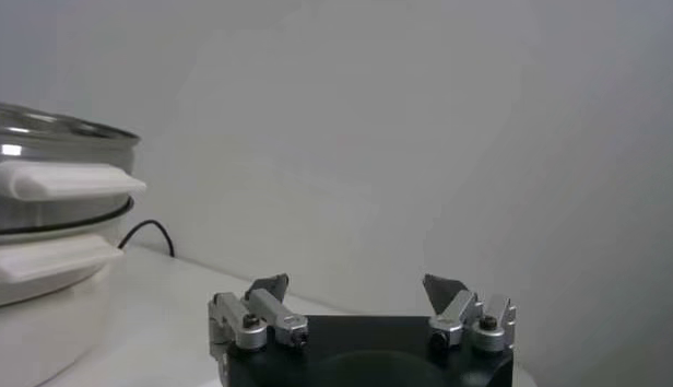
> depth from camera for pixel (205, 187)
[m] Reply in plain English.
The camera is separated from pixel (205, 187) by 0.63 metres.
> From pixel (145, 259), how far is pixel (434, 118)? [m] Reply in plain English.
The distance separating pixel (145, 259) and pixel (434, 118) is roughly 0.54 metres.
> How much further from the lens than pixel (610, 337) is pixel (145, 259)? [m] Reply in plain English.
Relative to pixel (610, 337), pixel (145, 259) is further back by 0.13 metres.
